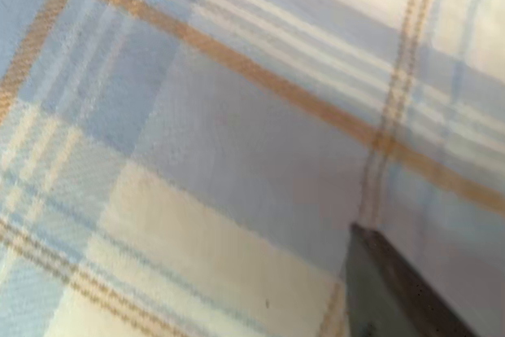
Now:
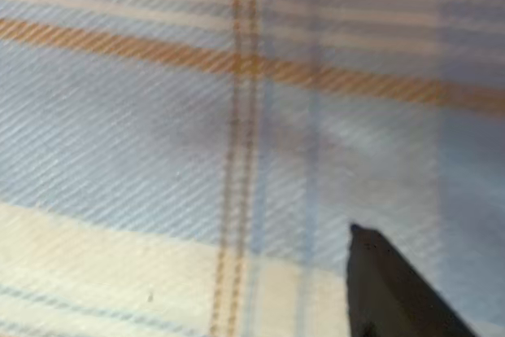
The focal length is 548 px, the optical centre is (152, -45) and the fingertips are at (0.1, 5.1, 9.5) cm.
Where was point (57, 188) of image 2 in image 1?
[209, 182]
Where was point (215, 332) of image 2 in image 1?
out of view
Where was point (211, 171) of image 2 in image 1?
[344, 216]
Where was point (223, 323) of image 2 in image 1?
out of view
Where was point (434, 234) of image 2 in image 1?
out of view
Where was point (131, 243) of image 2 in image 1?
[264, 251]
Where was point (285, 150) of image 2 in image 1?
[402, 220]
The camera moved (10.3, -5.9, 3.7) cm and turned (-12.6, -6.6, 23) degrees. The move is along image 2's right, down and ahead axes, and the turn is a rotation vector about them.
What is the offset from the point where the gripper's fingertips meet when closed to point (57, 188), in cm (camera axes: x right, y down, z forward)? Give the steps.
Same point in image 1: (209, 182)
Lens distortion: small
Corrected for the turn = (209, 182) rotated by (12.6, 6.6, -23) degrees = (326, 7)
Disparity in x = 326 − 57 = 269 px
Pixels from centre = 326 − 152 = 174 px
Depth = (focal length × move right − pixels from centre × move ahead) / disparity = (548 × 10.3 − 174 × 3.7) / 269 = (5644.4 − 643.8) / 269 = 5000.6 / 269 = 18.6 cm
Right of the camera ≈ -3.2 cm
Down from the camera ≈ 7.4 cm
Offset = (right, down, depth) − fingertips = (-3.2, 7.4, 18.6) − (0.1, 5.1, 9.5) = (-3.3, 2.3, 9.1) cm
If I closed now, would that point be between the fingertips? no
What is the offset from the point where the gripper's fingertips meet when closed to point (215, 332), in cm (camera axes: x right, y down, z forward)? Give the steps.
Same point in image 1: out of view, so can't triangulate
Depth by eye ≈ 17.2 cm
Right of the camera ≈ 2.0 cm
Down from the camera ≈ 11.1 cm
Offset = (right, down, depth) − fingertips = (2.0, 11.1, 17.2) − (0.1, 5.1, 9.5) = (1.9, 6.0, 7.7) cm
If I closed now, would that point be between the fingertips? no
